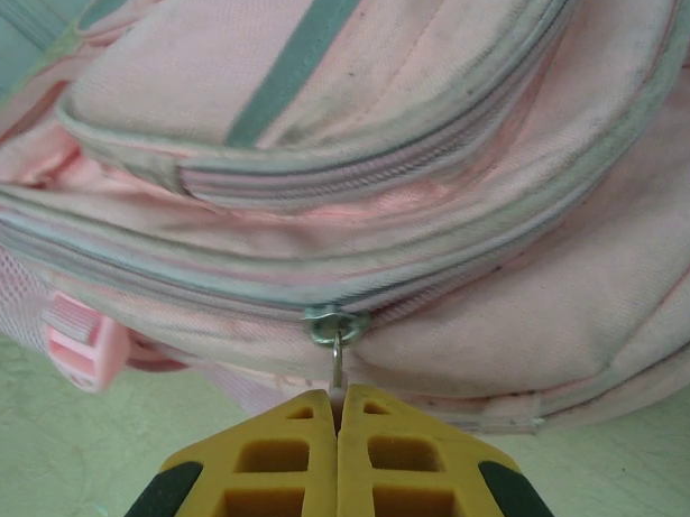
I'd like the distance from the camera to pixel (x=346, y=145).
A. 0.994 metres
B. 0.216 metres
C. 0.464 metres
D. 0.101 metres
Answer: D. 0.101 metres
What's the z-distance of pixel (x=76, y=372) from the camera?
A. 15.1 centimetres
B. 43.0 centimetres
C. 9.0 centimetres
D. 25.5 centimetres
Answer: A. 15.1 centimetres
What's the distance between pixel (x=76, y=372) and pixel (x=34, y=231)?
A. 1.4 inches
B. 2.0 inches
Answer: B. 2.0 inches
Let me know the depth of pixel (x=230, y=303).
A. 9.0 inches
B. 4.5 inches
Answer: B. 4.5 inches
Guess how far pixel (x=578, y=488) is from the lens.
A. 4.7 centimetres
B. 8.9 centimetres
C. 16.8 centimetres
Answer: C. 16.8 centimetres
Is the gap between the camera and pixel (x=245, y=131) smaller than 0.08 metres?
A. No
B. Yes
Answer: A. No
